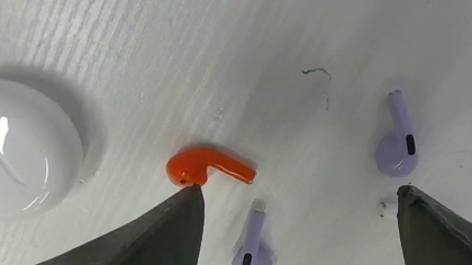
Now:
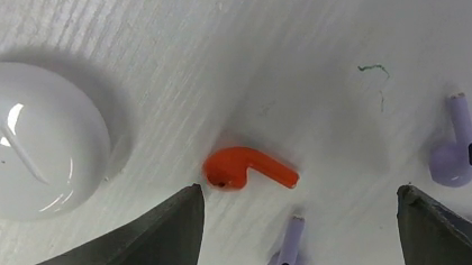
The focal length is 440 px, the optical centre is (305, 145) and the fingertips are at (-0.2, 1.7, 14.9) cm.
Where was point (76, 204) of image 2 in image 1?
[54, 204]
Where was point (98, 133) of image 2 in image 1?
[71, 140]
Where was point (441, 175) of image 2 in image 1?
[385, 165]
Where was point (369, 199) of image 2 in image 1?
[322, 191]
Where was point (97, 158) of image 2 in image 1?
[71, 163]
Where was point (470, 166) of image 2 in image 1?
[409, 156]
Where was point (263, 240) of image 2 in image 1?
[227, 233]
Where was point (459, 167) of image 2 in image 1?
[399, 157]
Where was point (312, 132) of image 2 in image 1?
[265, 131]
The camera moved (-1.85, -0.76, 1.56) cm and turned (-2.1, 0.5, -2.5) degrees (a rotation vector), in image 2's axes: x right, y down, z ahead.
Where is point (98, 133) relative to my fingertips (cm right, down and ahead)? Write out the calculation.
Same point in image 1: (71, 140)
Lens distortion: small
Corrected for the turn = (71, 140) rotated by (2.1, -0.5, 2.5) degrees = (66, 113)
Shift in x = 66 - 98 = -32 px
Pixels from centre = 66 - 305 = -239 px
Depth = (focal length · move right - pixels from centre · move ahead) / shift = (440 · (-1.85) - (-239) · 1.56) / (-32) = (-814 - (-372.84)) / (-32) = -441.16 / (-32) = 13.8 cm
Right of the camera = (x - centre x) · depth / focal length = (98 - 305) · 13.8 / 440 = -6.5 cm
Down from the camera = (y - centre y) · depth / focal length = (133 - 145) · 13.8 / 440 = -0.4 cm
Offset = (right, down, depth) - fingertips = (-6.5, -0.4, 13.8) - (-0.2, 1.7, 14.9) = (-6.3, -2.1, -1.1) cm
Between the fingers? no
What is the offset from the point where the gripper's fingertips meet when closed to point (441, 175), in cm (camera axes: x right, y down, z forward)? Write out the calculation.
Same point in image 1: (385, 165)
Lens distortion: small
Corrected for the turn = (385, 165) rotated by (2.1, -0.5, 2.5) degrees = (380, 152)
Shift in x = 380 - 441 = -61 px
Pixels from centre = 380 - 305 = 75 px
Depth = (focal length · move right - pixels from centre · move ahead) / shift = (440 · (-1.85) - 75 · 1.56) / (-61) = (-814 - 117) / (-61) = -931 / (-61) = 15.3 cm
Right of the camera = (x - centre x) · depth / focal length = (441 - 305) · 15.3 / 440 = 4.7 cm
Down from the camera = (y - centre y) · depth / focal length = (175 - 145) · 15.3 / 440 = 1.0 cm
Offset = (right, down, depth) - fingertips = (4.7, 1.0, 15.3) - (-0.2, 1.7, 14.9) = (4.9, -0.7, 0.4) cm
Between the fingers? maybe
